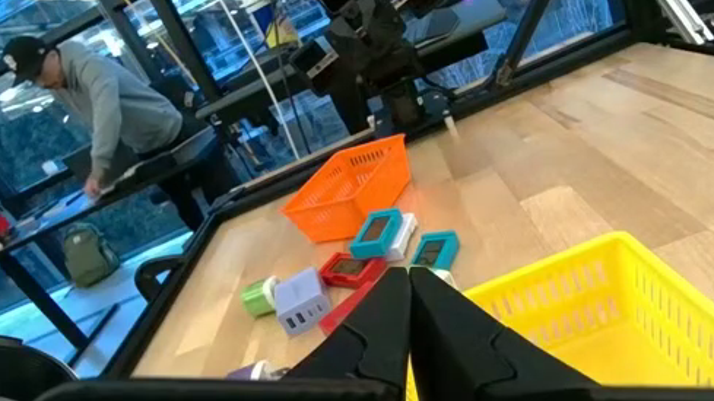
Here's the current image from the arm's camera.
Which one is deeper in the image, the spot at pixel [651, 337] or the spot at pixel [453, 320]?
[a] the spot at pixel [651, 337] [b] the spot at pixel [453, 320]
a
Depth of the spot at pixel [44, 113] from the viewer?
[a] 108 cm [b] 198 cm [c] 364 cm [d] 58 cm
c
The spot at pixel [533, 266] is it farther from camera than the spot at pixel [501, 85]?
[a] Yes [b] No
b
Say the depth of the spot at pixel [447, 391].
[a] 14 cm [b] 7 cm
b
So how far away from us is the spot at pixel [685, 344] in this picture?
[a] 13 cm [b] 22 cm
b
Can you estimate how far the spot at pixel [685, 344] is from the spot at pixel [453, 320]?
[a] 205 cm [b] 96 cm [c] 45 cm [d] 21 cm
d
